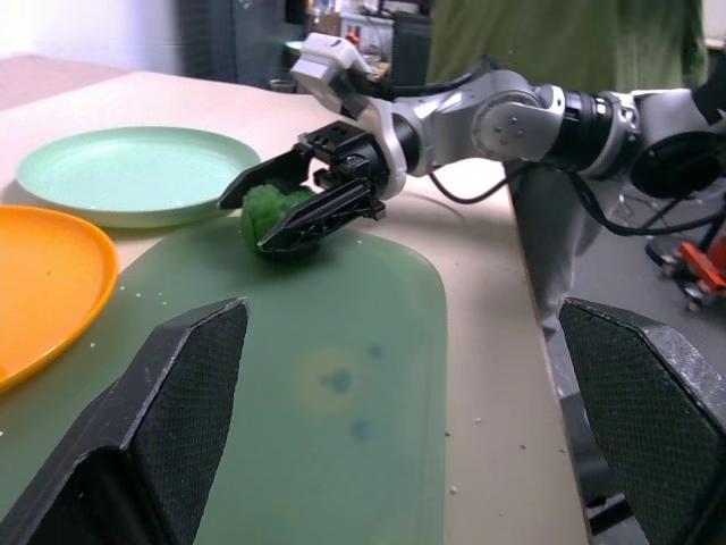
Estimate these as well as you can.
### How far away does the spot at (335, 443) sit from the point where this was shot?
[A] 20.2cm
[B] 9.6cm
[A]

### What is the distance between the camera and the spot at (266, 211)?
[A] 51.6cm
[B] 27.4cm
[B]

### Quick sanity check: the spot at (313, 458) more than 40cm out from the camera?
[A] Yes
[B] No
[B]

### Order the spot at (314, 439) and the spot at (496, 262) by distance to the camera: which is closest?
[A] the spot at (314, 439)
[B] the spot at (496, 262)
[A]

